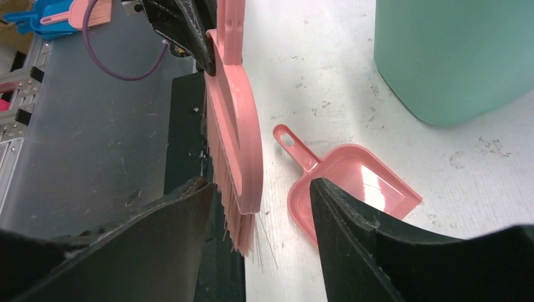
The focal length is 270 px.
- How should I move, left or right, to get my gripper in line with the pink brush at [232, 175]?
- left
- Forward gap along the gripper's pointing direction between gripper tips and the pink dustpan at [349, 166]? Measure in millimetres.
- roughly 153 mm
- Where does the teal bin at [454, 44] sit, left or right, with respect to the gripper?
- right
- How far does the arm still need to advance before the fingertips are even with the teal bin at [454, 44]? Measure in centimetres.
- roughly 14.8 cm
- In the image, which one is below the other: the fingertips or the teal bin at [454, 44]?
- the fingertips
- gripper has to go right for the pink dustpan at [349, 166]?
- yes
